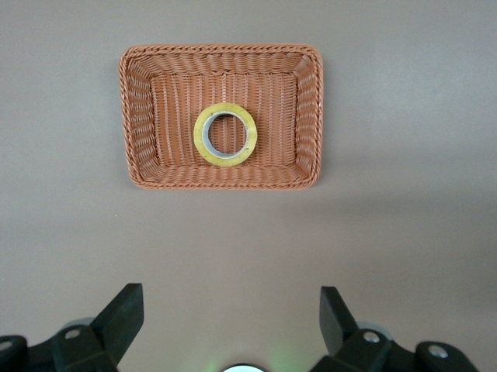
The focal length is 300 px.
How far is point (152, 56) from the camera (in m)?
0.511
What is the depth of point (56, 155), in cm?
59.6
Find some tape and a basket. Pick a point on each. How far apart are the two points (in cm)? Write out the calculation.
Tape: at (225, 134), depth ≈ 58.2 cm
Basket: at (140, 116), depth ≈ 54.7 cm
Gap across the image ≈ 15.5 cm
Depth gap = 58.2 - 54.7 = 3.5 cm
Straight-line distance = √(gap across the image² + depth gap²) = √(15.5² + 3.5²) = 15.9 cm
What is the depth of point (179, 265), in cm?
64.1
